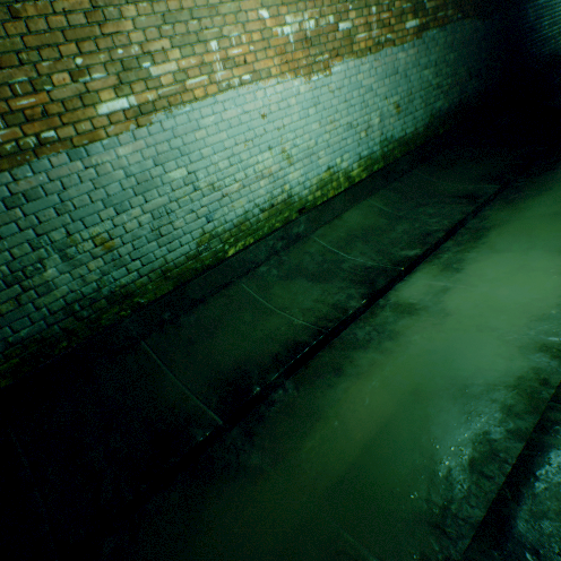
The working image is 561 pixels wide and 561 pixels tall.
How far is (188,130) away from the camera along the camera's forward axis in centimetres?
374

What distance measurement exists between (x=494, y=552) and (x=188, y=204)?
3.57 m

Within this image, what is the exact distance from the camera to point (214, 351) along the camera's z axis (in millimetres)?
3446

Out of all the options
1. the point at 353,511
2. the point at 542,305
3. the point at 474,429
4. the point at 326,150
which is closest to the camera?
the point at 353,511

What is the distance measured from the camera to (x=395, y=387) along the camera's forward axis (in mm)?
2693

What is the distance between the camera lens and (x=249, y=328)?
144 inches

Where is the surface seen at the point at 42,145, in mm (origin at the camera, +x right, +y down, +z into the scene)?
(-1977, -1115, 2917)

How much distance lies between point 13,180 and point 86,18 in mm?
1462

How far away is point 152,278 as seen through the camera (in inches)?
145

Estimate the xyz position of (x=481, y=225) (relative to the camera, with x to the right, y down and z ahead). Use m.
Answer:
(2.47, -0.67, 4.68)

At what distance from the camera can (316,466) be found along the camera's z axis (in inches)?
89.7

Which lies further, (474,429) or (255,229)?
(255,229)

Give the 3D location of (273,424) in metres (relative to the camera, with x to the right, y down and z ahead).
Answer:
(-0.06, 1.09, 2.69)

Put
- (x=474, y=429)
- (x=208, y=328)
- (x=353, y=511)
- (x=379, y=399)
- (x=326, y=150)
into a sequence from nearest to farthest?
(x=353, y=511) < (x=474, y=429) < (x=379, y=399) < (x=208, y=328) < (x=326, y=150)

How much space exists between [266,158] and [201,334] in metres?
2.27

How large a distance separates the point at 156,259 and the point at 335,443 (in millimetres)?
2476

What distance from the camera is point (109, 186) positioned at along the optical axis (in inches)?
130

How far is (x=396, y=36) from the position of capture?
5.69 meters

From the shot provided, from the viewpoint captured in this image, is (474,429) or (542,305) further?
(542,305)

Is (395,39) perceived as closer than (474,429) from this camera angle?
No

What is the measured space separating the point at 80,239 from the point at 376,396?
2849mm

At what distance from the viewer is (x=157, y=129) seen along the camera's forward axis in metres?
3.53

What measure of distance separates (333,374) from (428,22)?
619 centimetres
